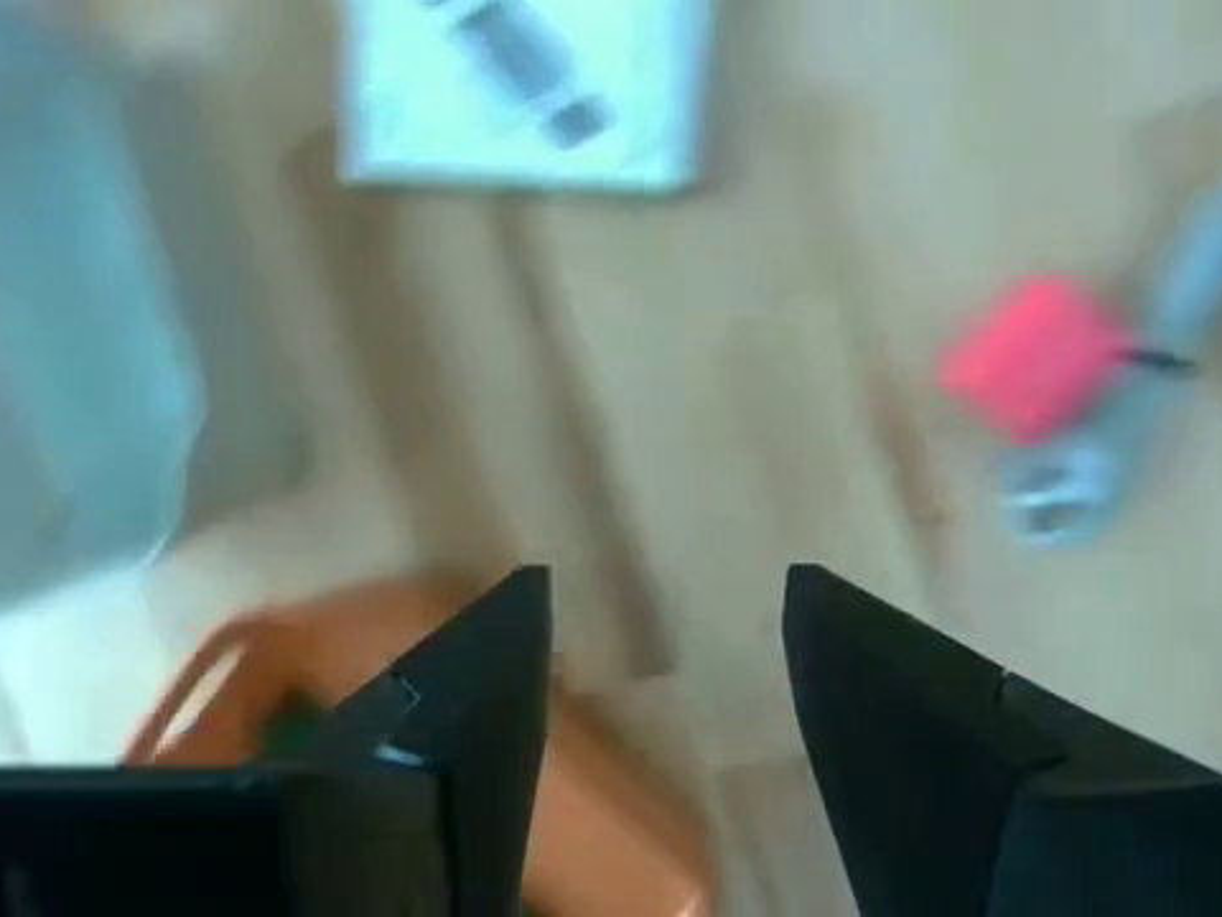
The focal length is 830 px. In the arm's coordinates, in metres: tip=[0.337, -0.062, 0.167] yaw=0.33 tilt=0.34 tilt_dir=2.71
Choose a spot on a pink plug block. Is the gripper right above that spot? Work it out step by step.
Pink plug block: at (1037, 360)
Going straight down, the gripper lands at: (773, 461)
Offset right in the picture: about 0.074 m
Offset up in the picture: about 0.034 m
Picture right, in the arm's axes = (cos(yaw), sin(yaw)) = (cos(0.33), sin(0.33)) = (0.946, 0.324)
Picture up, in the arm's axes = (-sin(yaw), cos(yaw)) = (-0.324, 0.946)
Move = offset right * picture right + offset up * picture up = 0.074 * (0.946, 0.324) + 0.034 * (-0.324, 0.946) = (0.059, 0.056) m
Target = tip + move = (0.337, -0.062) + (0.059, 0.056) = (0.396, -0.006) m
Distance to move = sqrt(0.059^2 + 0.056^2) = 0.081 m
Lined up (within 0.02 m)? 0.081 >= 0.02, so no
